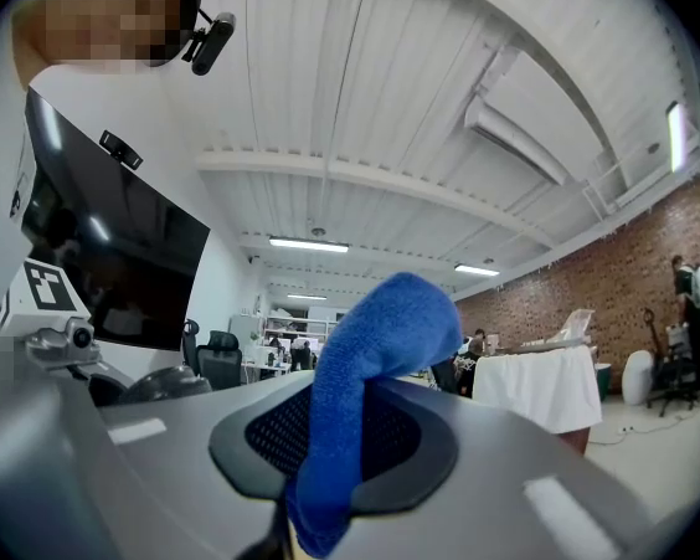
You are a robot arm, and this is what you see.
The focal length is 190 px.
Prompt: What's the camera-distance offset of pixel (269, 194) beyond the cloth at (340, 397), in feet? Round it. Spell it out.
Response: seven feet

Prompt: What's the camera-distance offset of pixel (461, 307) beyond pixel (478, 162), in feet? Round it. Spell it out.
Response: ten feet

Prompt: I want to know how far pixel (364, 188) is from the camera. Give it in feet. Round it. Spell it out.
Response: seven feet

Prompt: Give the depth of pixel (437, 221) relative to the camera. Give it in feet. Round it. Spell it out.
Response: eight feet

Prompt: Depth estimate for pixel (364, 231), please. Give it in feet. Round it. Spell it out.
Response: ten feet

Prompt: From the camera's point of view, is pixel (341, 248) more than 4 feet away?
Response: yes

